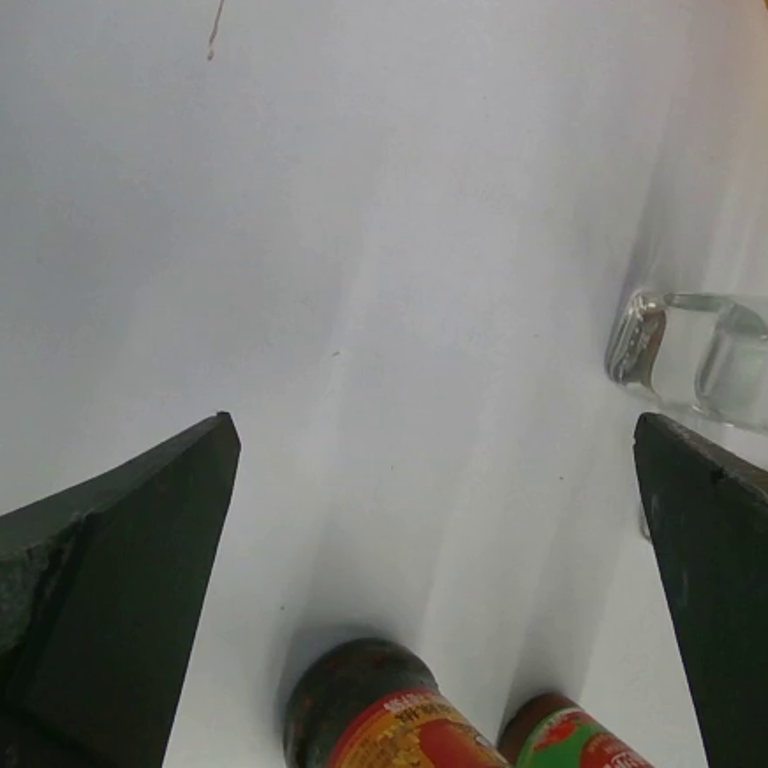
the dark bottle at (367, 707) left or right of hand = left
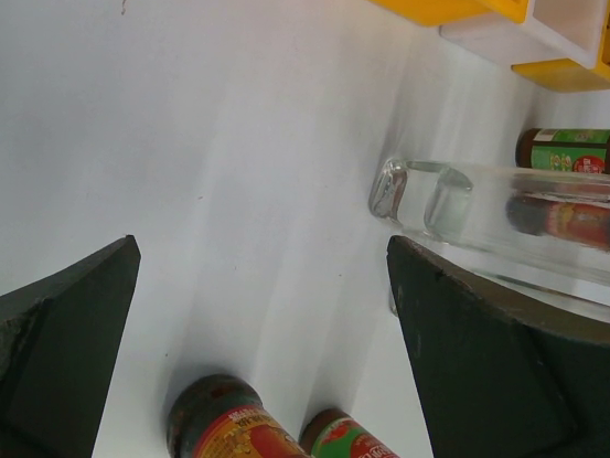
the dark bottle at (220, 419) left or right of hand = left
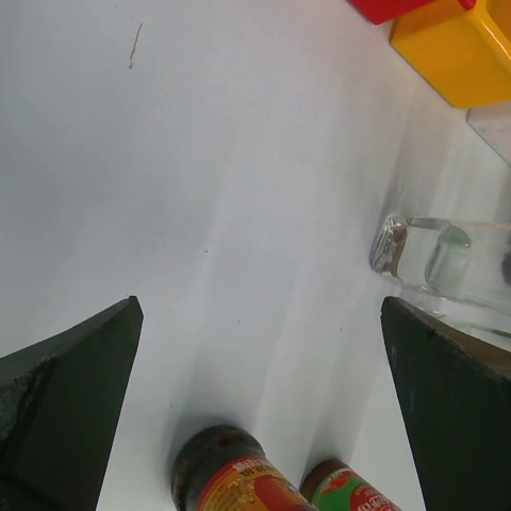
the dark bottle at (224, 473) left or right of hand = left
